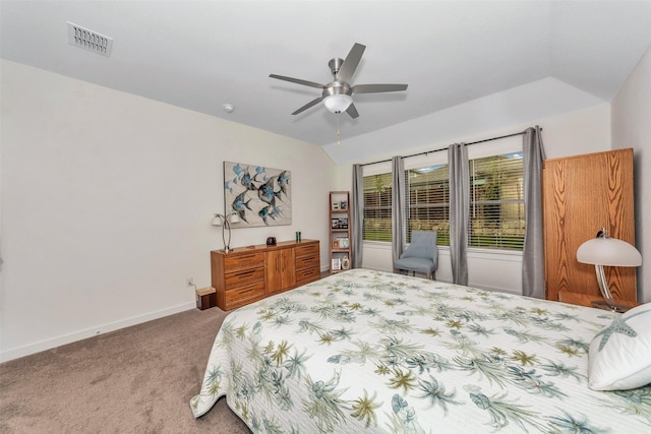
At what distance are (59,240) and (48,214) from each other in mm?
267

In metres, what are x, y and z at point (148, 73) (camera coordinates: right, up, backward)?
(-1.81, 1.47, -2.43)

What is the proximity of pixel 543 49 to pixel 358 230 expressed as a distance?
3549mm

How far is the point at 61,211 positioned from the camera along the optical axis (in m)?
2.41

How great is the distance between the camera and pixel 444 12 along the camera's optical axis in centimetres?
171

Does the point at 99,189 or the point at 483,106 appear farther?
the point at 483,106

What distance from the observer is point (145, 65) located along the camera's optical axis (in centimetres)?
230

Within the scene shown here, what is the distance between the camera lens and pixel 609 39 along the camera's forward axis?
1718 mm

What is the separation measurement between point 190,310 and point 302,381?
2791 millimetres

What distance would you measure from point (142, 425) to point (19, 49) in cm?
318

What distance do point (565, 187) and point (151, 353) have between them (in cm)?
409

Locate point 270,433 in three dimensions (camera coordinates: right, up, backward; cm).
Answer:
(-28, -108, -119)

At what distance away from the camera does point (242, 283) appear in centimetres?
333

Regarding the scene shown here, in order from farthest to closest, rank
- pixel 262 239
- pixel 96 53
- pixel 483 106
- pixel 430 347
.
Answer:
1. pixel 262 239
2. pixel 483 106
3. pixel 96 53
4. pixel 430 347

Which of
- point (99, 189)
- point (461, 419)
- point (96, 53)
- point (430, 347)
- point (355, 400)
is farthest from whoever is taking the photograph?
point (99, 189)

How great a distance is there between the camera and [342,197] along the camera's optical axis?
17.0 feet

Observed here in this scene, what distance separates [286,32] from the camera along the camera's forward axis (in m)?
1.89

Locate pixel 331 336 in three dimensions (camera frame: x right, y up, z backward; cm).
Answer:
(3, -63, -124)

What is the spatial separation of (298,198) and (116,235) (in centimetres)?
273

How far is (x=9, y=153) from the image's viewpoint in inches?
86.0

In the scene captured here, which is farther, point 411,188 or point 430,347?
point 411,188

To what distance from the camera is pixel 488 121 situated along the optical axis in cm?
328

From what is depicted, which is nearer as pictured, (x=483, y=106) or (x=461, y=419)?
(x=461, y=419)
